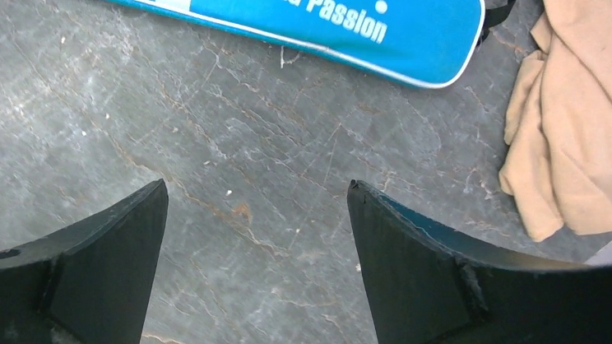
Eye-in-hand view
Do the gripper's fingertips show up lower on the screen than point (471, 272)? no
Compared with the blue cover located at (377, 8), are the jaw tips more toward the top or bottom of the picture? bottom
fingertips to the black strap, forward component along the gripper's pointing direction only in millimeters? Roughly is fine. roughly 219 mm
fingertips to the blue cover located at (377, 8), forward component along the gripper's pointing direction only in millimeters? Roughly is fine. roughly 186 mm
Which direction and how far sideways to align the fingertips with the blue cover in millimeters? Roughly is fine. 95 mm to the right
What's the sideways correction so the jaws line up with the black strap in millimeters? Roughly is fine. 219 mm to the right
